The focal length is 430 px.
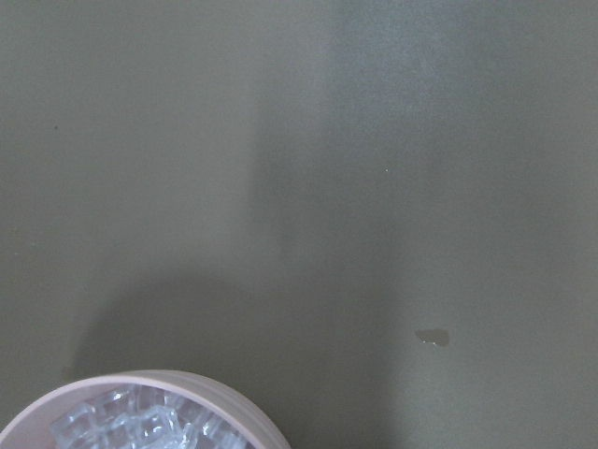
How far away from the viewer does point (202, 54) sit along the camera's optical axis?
0.325 m

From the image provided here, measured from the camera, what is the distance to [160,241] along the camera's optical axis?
32.6 centimetres

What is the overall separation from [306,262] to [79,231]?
0.182 meters

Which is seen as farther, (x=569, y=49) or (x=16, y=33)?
(x=16, y=33)

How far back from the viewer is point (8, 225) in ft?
1.150

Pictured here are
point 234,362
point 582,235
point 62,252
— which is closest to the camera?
point 582,235

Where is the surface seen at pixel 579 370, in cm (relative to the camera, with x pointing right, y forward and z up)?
(17.7, 27.3, -9.4)

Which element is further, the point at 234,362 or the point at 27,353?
the point at 27,353

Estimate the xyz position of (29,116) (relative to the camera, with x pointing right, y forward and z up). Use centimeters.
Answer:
(-22.0, 35.1, 8.7)

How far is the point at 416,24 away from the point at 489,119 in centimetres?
8.2

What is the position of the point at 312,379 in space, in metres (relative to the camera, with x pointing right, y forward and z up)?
(0.009, 0.303, -0.109)

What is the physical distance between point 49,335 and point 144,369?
85mm

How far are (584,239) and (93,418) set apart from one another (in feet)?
1.084

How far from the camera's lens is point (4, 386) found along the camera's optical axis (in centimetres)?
34.7

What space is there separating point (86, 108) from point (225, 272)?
173mm

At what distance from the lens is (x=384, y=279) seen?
0.972 feet

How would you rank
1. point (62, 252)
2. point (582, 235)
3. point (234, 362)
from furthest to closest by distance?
1. point (62, 252)
2. point (234, 362)
3. point (582, 235)

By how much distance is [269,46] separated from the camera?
316 millimetres

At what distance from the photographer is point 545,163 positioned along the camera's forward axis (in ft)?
0.919

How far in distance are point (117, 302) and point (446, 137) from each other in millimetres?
269

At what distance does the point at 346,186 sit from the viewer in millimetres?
303

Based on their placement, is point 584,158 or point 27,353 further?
point 27,353

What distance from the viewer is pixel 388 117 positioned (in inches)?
11.77
